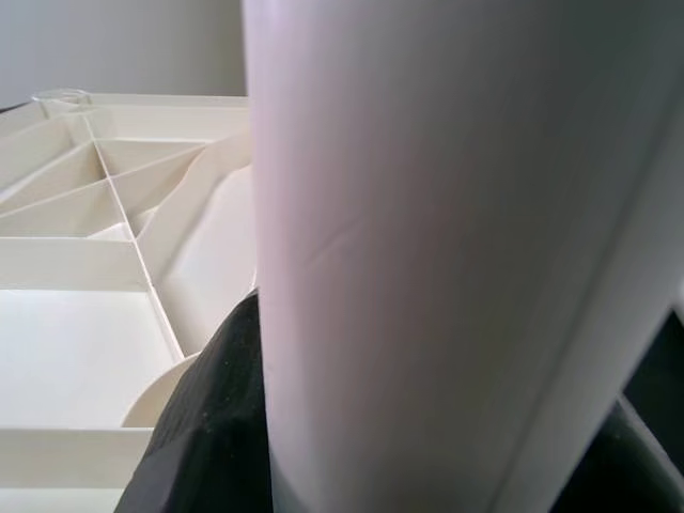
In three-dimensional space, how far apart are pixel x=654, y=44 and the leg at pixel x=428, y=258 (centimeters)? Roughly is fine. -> 3 centimeters
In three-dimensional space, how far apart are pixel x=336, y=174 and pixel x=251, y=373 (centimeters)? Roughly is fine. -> 3 centimeters
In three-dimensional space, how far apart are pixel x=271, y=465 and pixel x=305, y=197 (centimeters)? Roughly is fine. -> 4 centimeters
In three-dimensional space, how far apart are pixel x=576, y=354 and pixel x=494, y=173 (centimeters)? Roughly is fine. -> 3 centimeters
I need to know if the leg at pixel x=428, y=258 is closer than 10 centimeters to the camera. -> Yes
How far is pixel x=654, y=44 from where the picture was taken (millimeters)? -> 43 millimeters
